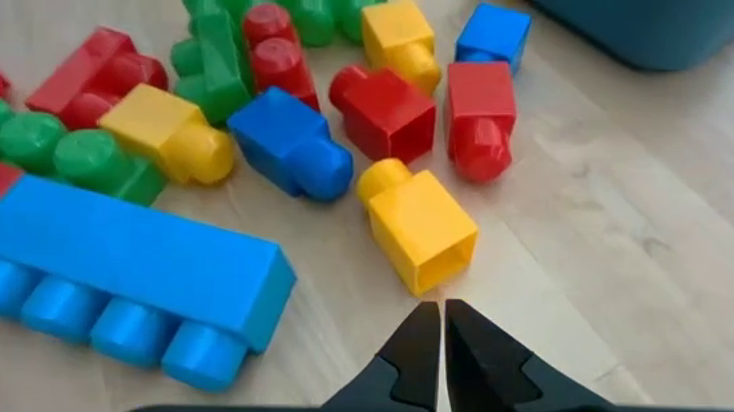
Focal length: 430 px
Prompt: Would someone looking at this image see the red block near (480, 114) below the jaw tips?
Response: No.

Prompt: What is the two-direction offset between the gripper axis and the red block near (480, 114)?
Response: Move 2.8 centimetres to the right and 4.1 centimetres up.

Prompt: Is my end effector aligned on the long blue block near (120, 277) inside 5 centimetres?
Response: no

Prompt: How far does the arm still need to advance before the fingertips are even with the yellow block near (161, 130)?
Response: About 11.2 centimetres, forward only.

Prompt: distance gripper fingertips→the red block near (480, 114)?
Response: The red block near (480, 114) is 12.6 centimetres away.

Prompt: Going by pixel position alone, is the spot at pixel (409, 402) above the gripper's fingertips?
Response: No.

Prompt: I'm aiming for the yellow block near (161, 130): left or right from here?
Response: That's left.

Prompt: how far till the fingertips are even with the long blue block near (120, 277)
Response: Something like 5.3 centimetres.

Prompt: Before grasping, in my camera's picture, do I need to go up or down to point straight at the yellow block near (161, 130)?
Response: Move the hand up.

